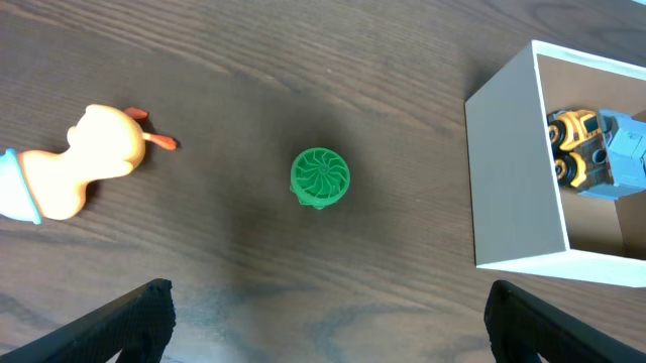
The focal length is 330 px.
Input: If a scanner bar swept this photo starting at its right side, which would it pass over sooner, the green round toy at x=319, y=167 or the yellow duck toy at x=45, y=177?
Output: the green round toy
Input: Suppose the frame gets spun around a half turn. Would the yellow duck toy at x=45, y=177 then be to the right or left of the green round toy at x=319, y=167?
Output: right
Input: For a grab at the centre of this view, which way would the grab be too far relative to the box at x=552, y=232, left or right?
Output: left
